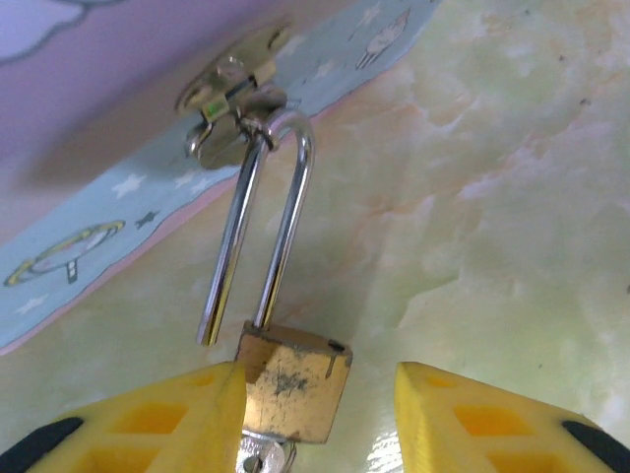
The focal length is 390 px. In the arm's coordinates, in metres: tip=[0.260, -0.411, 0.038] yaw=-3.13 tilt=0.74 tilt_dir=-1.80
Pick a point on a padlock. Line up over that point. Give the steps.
Padlock: pixel (294, 382)
Where the gripper would land: (316, 355)
Gap right in the picture ≈ -0.005 m
Gap up in the picture ≈ -0.007 m
Picture right, in the arm's axes = (cos(yaw), sin(yaw)) = (cos(-3.13), sin(-3.13)) = (-1.000, -0.012)
Picture up, in the arm's axes = (-sin(yaw), cos(yaw)) = (0.012, -1.000)
Move = gap right × picture right + gap up × picture up = -0.005 × (-1.000, -0.012) + (-0.007) × (0.012, -1.000) = (0.005, 0.007) m
New position = tip + move = (0.260, -0.411) + (0.005, 0.007) = (0.265, -0.404) m
Distance to move = √(0.005² + 0.007²) = 0.009 m
Lined up before moving (within 0.02 m)? 0.009 < 0.02, so yes
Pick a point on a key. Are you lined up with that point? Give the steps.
Key: pixel (264, 456)
Where the gripper would land: (316, 355)
Gap right in the picture ≈ -0.010 m
Gap up in the picture ≈ -0.029 m
Picture right, in the arm's axes = (cos(yaw), sin(yaw)) = (cos(-3.13), sin(-3.13)) = (-1.000, -0.012)
Picture up, in the arm's axes = (-sin(yaw), cos(yaw)) = (0.012, -1.000)
Move = gap right × picture right + gap up × picture up = -0.010 × (-1.000, -0.012) + (-0.029) × (0.012, -1.000) = (0.010, 0.029) m
New position = tip + move = (0.260, -0.411) + (0.010, 0.029) = (0.270, -0.382) m
Distance to move = √(0.010² + 0.029²) = 0.031 m
Lined up (within 0.02 m)? 0.031 ≥ 0.02, so no
